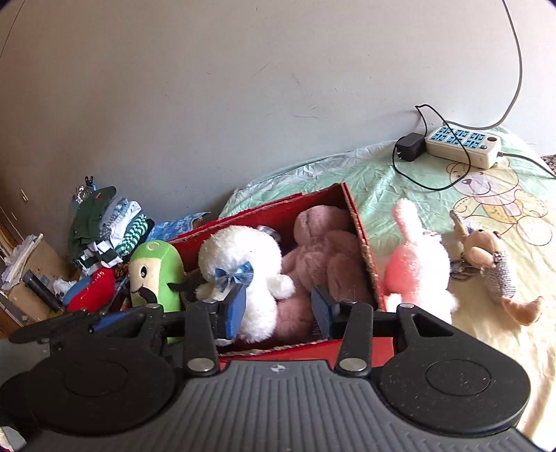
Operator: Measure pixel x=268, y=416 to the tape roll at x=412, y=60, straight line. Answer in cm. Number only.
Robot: No tape roll in view
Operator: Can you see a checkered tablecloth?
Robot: No
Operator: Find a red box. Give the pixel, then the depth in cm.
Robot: x=365, y=243, 20.7cm
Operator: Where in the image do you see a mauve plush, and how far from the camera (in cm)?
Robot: x=323, y=250, 24.3cm
